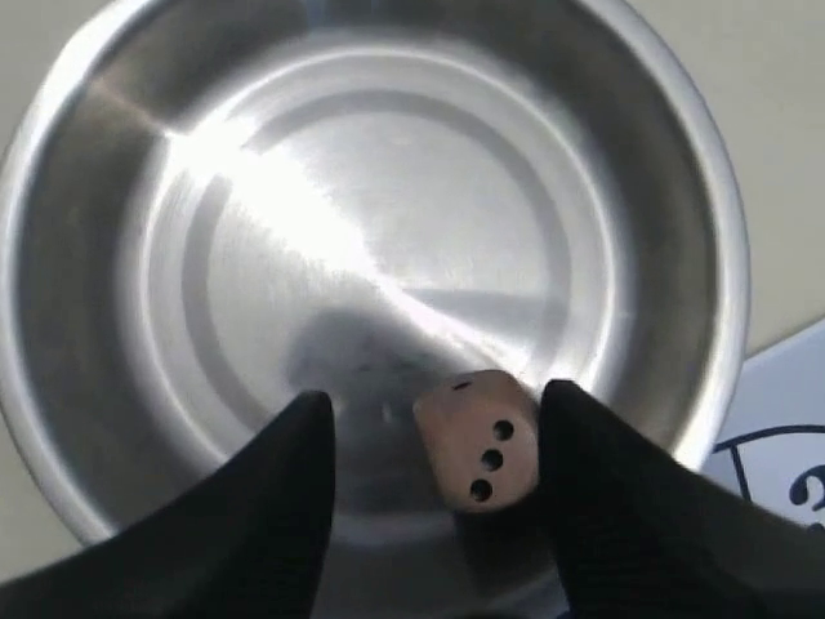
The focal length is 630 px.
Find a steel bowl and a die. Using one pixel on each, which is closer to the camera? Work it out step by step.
Steel bowl: pixel (362, 200), depth ≈ 19.0 cm
Die: pixel (477, 418), depth ≈ 16.0 cm
Comparison: 16.0 < 19.0
Closer to the camera: die
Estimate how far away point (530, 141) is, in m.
0.189
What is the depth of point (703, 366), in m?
0.147
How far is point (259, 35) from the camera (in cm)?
17.5
